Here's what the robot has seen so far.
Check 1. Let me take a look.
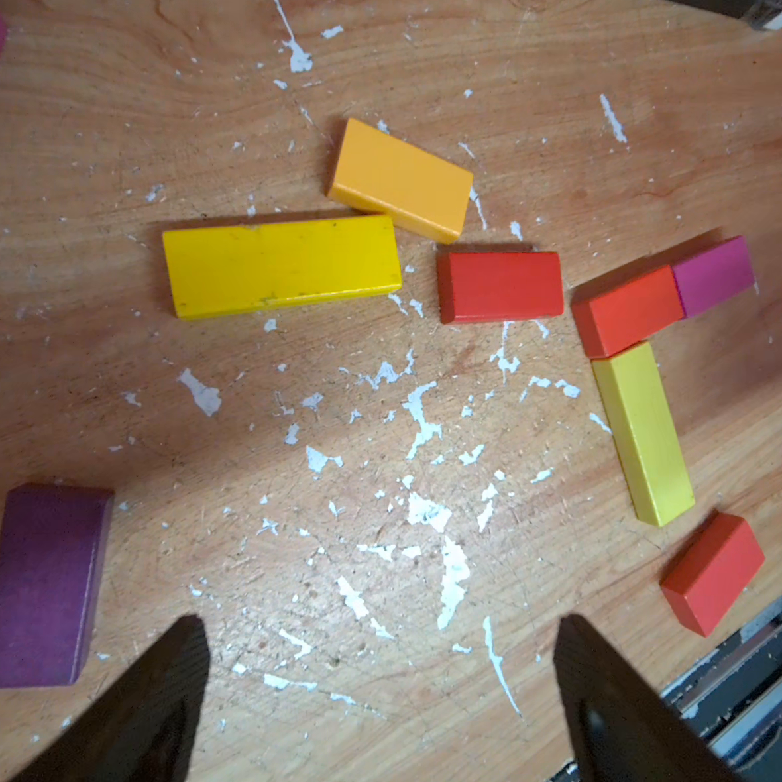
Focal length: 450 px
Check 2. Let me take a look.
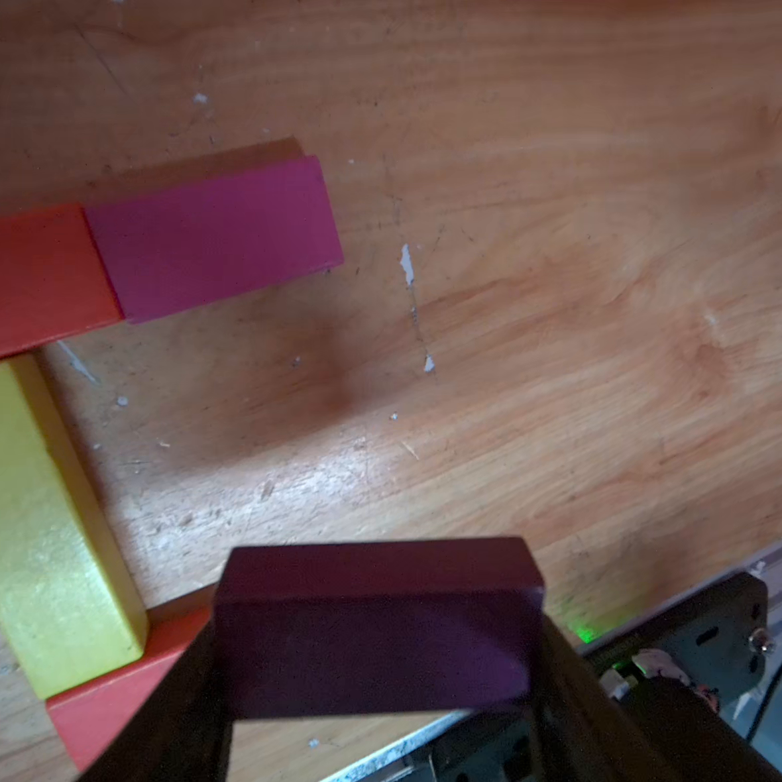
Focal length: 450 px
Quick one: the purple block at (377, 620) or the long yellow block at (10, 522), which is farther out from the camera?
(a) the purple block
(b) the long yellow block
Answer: (b) the long yellow block
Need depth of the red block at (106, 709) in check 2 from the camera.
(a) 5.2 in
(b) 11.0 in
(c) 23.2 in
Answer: (a) 5.2 in
